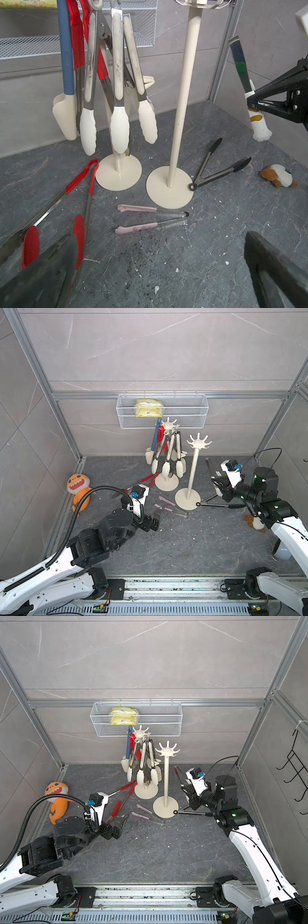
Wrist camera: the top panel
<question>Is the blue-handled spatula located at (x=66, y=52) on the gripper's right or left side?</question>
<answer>Left, I think.</answer>
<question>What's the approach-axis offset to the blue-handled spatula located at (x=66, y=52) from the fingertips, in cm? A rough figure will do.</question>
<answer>25 centimetres ahead.</answer>
